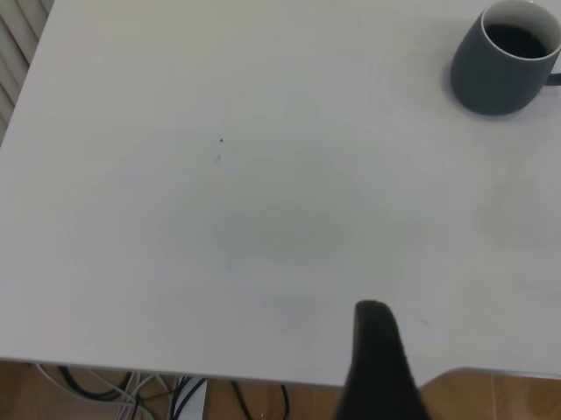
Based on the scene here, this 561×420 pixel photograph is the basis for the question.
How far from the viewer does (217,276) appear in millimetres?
483

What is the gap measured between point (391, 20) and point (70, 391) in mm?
1233

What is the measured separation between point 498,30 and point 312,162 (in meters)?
0.235

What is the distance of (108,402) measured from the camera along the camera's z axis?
1395 mm

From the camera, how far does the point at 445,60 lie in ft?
1.972

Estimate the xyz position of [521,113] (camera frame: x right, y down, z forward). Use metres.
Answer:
(0.248, -0.110, 0.574)

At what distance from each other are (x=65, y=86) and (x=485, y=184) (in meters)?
0.441

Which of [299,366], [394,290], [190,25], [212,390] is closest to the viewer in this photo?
[299,366]

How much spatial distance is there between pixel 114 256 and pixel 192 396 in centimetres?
95.8

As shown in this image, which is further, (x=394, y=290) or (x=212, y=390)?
(x=212, y=390)

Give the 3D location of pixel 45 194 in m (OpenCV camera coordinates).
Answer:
(-0.228, -0.021, 0.512)

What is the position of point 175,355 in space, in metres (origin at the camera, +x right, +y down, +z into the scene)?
(-0.093, 0.118, 0.454)

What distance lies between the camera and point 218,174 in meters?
0.528

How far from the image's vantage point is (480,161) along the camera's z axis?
547mm

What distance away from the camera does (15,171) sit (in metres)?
0.521

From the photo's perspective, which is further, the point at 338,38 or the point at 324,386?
the point at 338,38

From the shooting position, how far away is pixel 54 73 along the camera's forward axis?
573 mm

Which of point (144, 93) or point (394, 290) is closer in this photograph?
point (394, 290)

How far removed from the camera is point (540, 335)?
0.473m

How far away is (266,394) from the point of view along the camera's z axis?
1361 millimetres

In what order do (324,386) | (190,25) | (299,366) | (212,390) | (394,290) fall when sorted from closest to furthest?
(324,386) → (299,366) → (394,290) → (190,25) → (212,390)

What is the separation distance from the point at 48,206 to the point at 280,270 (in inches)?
8.91

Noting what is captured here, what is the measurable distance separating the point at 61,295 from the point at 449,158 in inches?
15.34
